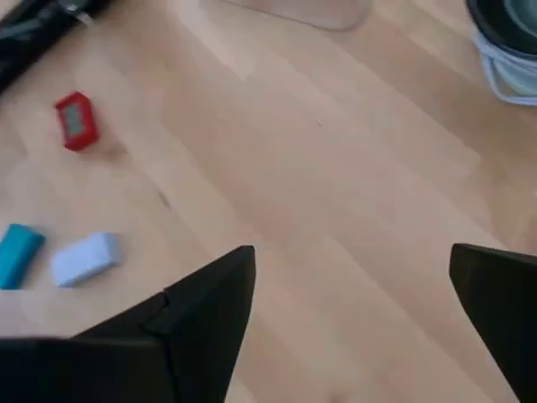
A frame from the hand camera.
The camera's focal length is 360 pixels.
If a perception system reported the red-framed tag at (75, 119)'s side relative to the gripper in the camera view with left and right swapped by a bug, which side would it report, right or left?
right

From the wrist camera's view, if the gripper slides left, is it moving away from or toward the red-framed tag at (75, 119)?
toward

Viewed in portrait after a clockwise quarter-turn, does the teal block at (13, 256) lie toward the bottom or top?
top

Nudging the white block at (84, 258) sideways with fingers on its left side in the camera's view: toward the gripper or away from the gripper?
toward the gripper

